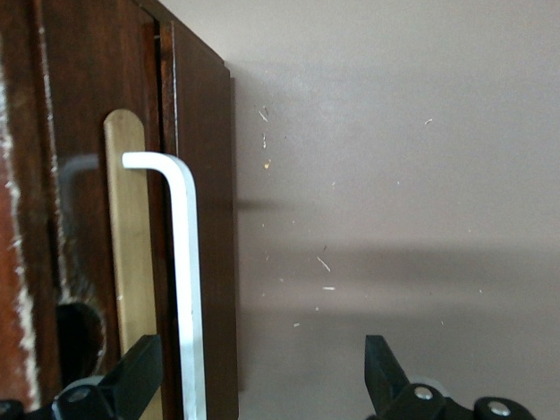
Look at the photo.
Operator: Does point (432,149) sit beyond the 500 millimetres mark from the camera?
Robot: no
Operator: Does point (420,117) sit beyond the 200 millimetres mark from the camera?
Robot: yes
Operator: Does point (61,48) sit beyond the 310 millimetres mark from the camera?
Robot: no
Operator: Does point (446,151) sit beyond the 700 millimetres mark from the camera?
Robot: no
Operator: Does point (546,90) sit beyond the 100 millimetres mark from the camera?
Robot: yes
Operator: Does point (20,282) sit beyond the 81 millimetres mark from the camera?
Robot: yes
